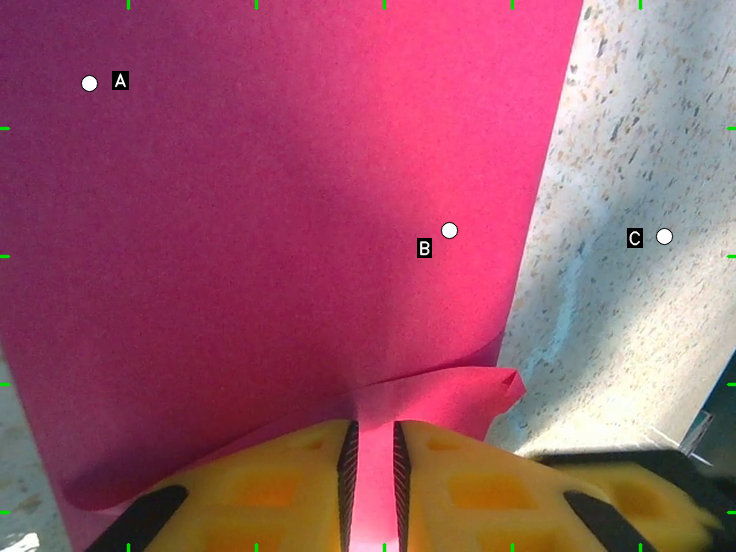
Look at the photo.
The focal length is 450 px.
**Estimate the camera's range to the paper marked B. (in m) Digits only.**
0.085

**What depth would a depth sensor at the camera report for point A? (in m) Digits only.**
0.043

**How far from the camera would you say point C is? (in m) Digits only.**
0.165

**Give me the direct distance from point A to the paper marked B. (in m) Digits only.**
0.061

